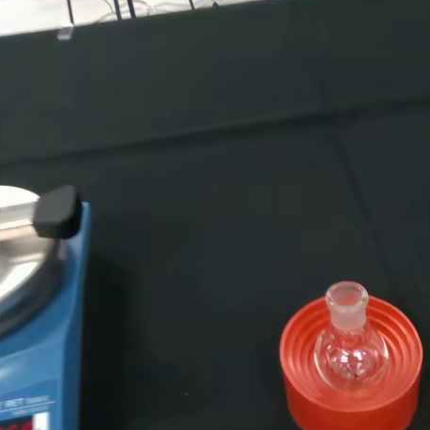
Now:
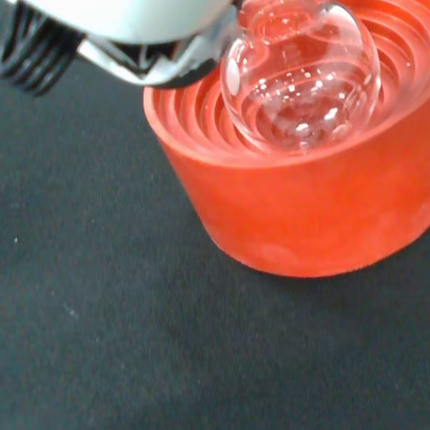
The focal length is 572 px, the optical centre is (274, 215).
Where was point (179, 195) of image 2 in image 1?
[274, 384]
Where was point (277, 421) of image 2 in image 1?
out of view
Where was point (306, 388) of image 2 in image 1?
out of view
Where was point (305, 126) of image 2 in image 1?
[349, 379]
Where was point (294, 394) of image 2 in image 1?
out of view
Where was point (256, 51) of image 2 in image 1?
[334, 343]
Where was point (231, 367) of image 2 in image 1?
out of view
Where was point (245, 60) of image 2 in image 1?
[328, 345]
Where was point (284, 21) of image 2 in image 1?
[350, 335]
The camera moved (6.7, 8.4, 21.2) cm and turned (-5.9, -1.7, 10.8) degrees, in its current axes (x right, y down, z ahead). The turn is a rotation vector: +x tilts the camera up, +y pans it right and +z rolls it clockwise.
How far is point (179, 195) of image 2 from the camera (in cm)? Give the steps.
Same point in image 1: (274, 384)
Lens distortion: small
With the camera's turn undone = (274, 384) rotated by (5.9, 1.7, -10.8) degrees = (316, 318)
Disparity in x = 316 - 179 = 137 px
Pixels from centre = 316 - 274 = 42 px
Depth = (focal length * move right - pixels from centre * move ahead) / disparity = (572 * 6.7 - 42 * 21.2) / 137 = (3832.4 - 890.4) / 137 = 2942 / 137 = 21.5 cm
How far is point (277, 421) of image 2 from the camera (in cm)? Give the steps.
Same point in image 1: out of view, so can't triangulate
Depth by eye: about 15.6 cm
